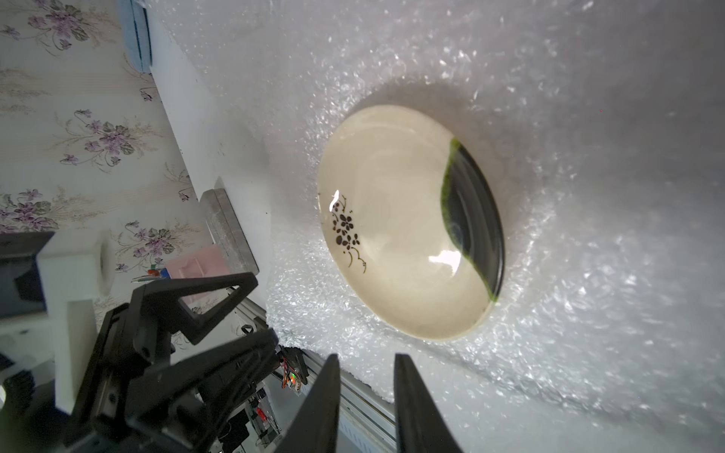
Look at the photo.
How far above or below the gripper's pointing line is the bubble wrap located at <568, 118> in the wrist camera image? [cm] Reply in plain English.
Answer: It's 7.8 cm up.
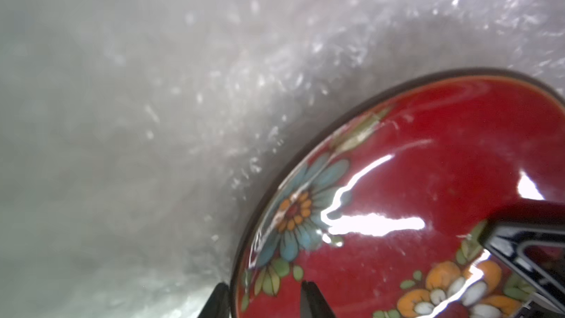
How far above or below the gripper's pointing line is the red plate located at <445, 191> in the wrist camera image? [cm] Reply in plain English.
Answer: It's 2.3 cm up.
